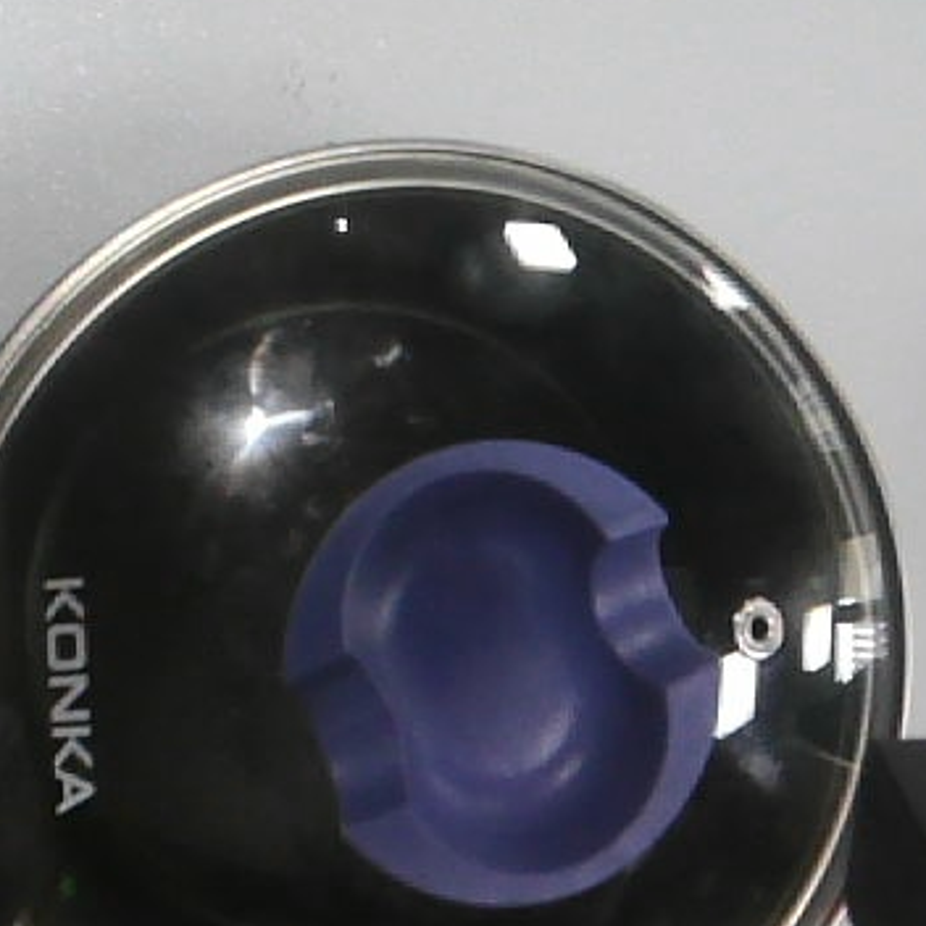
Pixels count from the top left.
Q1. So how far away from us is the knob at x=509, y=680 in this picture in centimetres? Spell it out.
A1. Eighteen centimetres

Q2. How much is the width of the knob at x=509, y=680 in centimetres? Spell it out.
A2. Five centimetres

